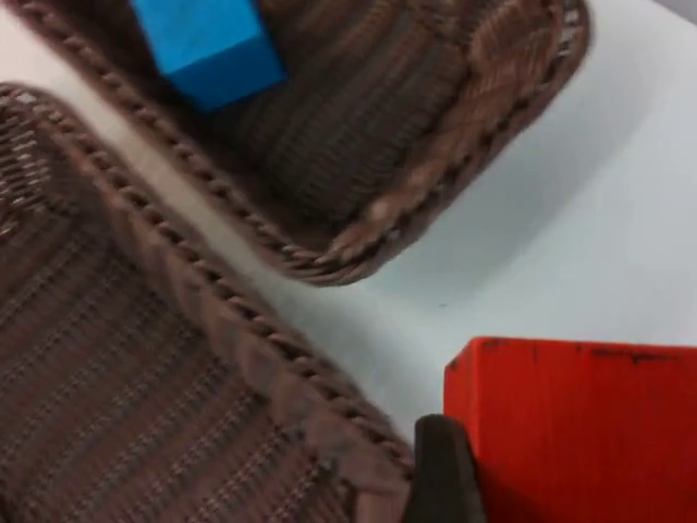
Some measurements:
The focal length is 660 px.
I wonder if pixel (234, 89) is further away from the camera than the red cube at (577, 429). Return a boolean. true
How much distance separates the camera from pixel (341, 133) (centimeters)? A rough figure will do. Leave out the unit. 34
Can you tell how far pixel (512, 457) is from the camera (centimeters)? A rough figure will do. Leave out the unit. 10
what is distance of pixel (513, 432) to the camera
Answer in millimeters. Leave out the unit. 100
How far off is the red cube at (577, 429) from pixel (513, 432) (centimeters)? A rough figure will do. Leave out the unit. 1
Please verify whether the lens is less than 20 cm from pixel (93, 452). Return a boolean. false
